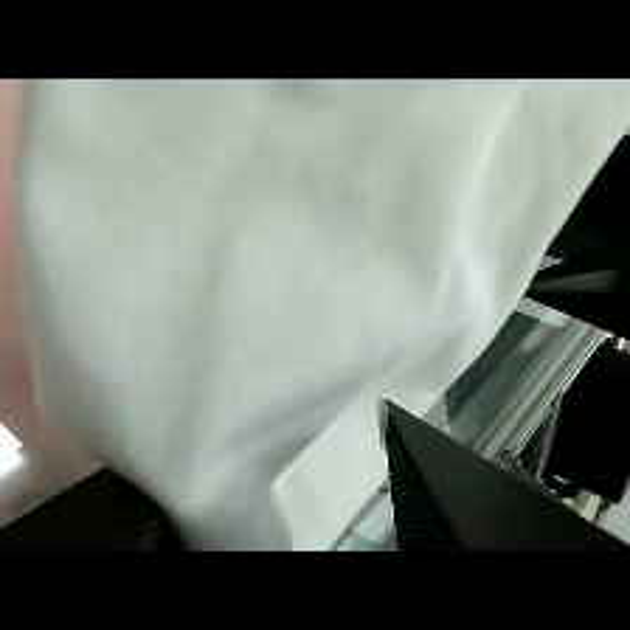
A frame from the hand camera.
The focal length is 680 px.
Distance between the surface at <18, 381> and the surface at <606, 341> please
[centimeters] 59.7 cm
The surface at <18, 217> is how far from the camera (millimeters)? 162 mm
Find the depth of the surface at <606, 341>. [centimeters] 64.0 cm
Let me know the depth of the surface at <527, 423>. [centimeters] 55.4 cm
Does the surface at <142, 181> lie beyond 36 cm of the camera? no
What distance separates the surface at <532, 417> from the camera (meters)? 0.559 m
